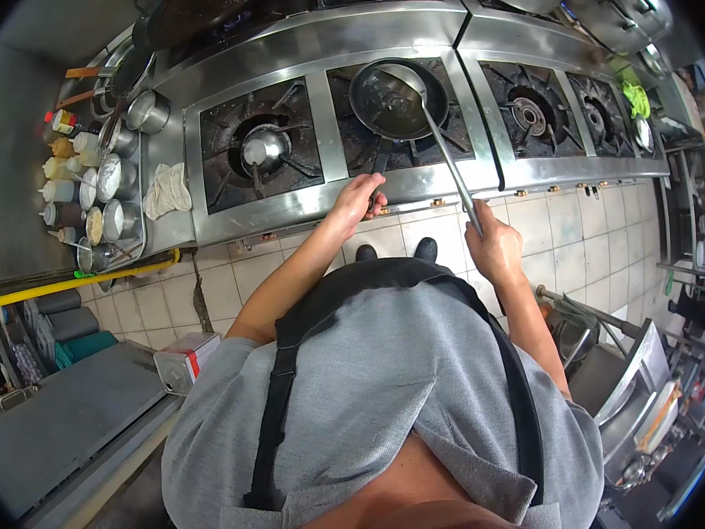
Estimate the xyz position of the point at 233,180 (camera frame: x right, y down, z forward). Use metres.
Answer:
(-0.283, -0.199, 0.580)

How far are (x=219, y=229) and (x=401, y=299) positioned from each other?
19.94 inches

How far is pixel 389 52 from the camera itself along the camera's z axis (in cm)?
53.4

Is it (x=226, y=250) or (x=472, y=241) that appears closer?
(x=472, y=241)

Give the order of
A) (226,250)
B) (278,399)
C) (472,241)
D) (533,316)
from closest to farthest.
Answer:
(278,399)
(533,316)
(472,241)
(226,250)

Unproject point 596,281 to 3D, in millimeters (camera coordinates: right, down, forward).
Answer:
(1599, 113, 1230)

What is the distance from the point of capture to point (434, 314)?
0.260m

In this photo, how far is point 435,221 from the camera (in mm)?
1313

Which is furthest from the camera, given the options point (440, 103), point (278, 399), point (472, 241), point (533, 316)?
point (440, 103)

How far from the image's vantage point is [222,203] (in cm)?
58.9

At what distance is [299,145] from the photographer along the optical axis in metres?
0.569

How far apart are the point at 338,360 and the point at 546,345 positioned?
32.6 centimetres

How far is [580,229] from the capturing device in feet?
4.079

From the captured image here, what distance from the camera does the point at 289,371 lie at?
8.11 inches

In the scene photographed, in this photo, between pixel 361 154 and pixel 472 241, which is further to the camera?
pixel 361 154

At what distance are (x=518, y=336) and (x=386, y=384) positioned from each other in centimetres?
27.5

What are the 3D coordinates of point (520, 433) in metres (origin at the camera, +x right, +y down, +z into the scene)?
(0.123, 0.122, 0.140)

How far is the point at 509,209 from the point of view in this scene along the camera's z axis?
124.9 centimetres

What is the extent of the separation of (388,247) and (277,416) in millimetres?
1169

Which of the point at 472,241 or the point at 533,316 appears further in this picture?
the point at 472,241

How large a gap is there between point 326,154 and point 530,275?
1.327 m

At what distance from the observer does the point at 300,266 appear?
0.408m

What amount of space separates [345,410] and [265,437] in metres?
0.062
